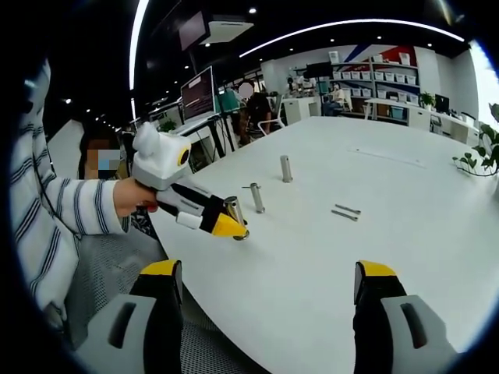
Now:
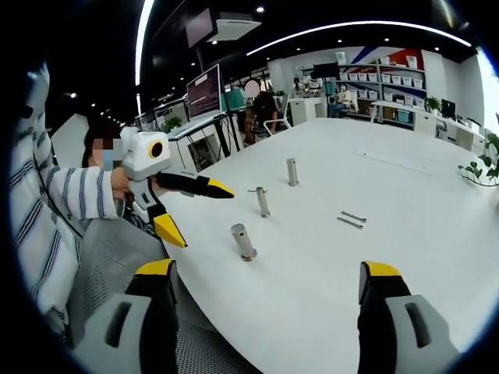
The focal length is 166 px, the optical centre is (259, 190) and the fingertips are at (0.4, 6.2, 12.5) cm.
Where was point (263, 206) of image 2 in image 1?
[257, 202]
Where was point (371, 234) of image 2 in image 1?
[365, 226]
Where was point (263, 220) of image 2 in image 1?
[258, 215]
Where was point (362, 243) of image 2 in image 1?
[356, 235]
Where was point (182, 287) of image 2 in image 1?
[183, 286]
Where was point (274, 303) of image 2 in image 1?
[272, 297]
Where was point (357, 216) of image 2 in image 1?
[351, 208]
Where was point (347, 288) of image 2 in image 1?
[342, 283]
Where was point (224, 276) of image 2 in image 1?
[223, 273]
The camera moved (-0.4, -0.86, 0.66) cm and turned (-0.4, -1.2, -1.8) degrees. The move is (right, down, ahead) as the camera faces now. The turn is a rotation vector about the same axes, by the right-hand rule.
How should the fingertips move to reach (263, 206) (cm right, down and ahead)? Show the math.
In image 1: (257, 202)
Lens distortion: small
Without the rotation = (257, 202) rotated by (0.4, 1.2, 1.8) degrees = (260, 201)
Parallax in y = 201 - 206 = -5 px, too small to triangulate
Depth ~ 30.6 cm
Right of the camera = (x - centre x) * depth / focal length = (263 - 259) * 30.6 / 166 = 0.7 cm
Down from the camera = (y - centre y) * depth / focal length = (206 - 190) * 30.6 / 166 = 2.9 cm
Offset = (right, down, depth) - fingertips = (0.7, 2.9, 30.6) - (0.4, 6.2, 12.5) = (0.3, -3.3, 18.1) cm
Is that point where the fingertips would close? no
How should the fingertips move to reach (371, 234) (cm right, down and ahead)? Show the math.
In image 1: (365, 226)
Lens distortion: too large to triangulate
Depth ~ 22.2 cm
Right of the camera ~ 18.5 cm
Down from the camera ~ 7.2 cm
Offset = (right, down, depth) - fingertips = (18.5, 7.2, 22.2) - (0.4, 6.2, 12.5) = (18.1, 1.0, 9.7) cm
Is that point where the fingertips would close? no
